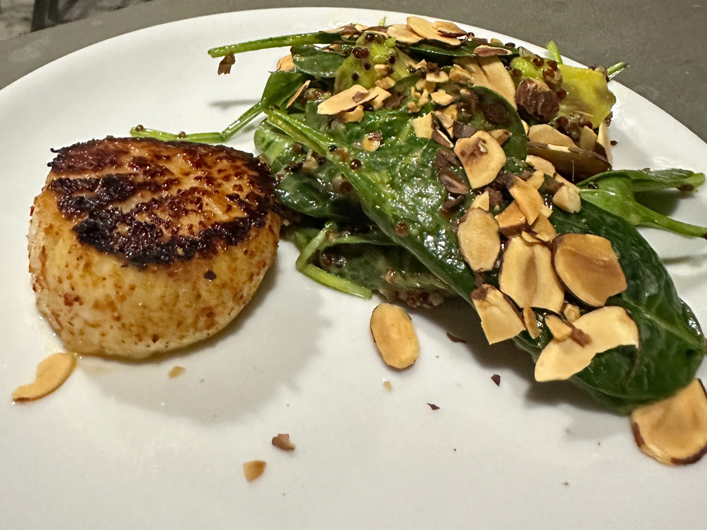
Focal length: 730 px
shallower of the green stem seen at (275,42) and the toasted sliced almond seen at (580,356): the toasted sliced almond
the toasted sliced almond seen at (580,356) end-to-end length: 2.0 centimetres
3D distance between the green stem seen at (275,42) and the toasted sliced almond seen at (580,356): 10.2 centimetres
